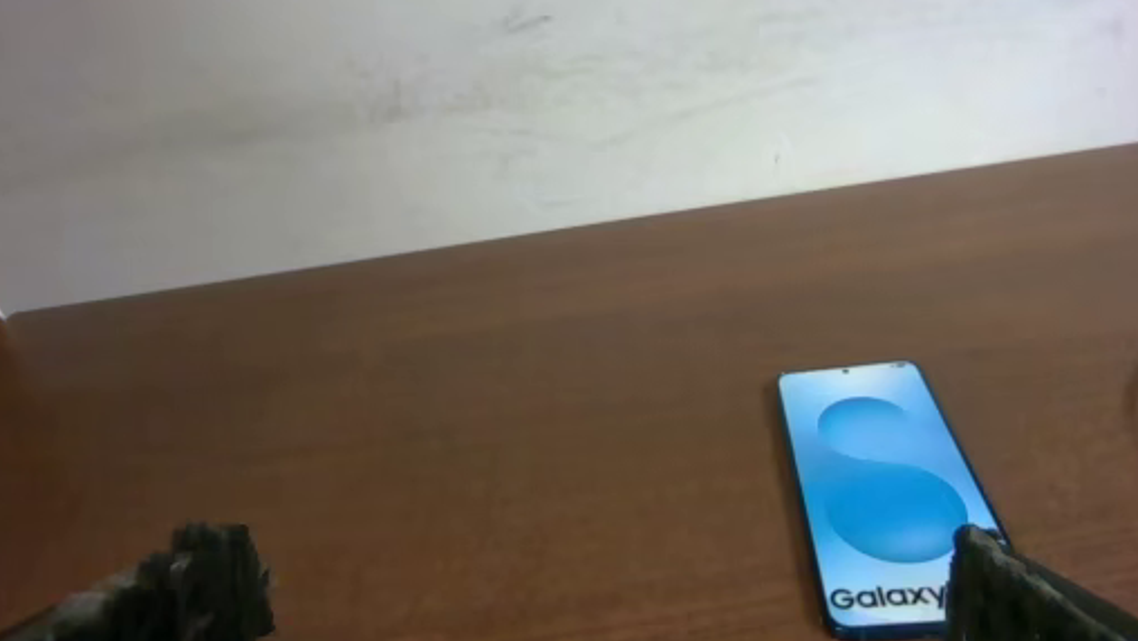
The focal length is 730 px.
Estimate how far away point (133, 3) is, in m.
0.539
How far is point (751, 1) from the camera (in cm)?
54.8
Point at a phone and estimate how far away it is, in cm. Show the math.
Pixel: (892, 491)
Edges: (806, 515), (975, 481)
Span in pixels = √((975 - 806)² + (515 - 481)²) = 172 px
Real span ≈ 7.5 cm
Depth = focal length × real span / span in pixels = 730 × 7.5 / 172 = 31.8 cm
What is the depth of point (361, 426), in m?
0.427
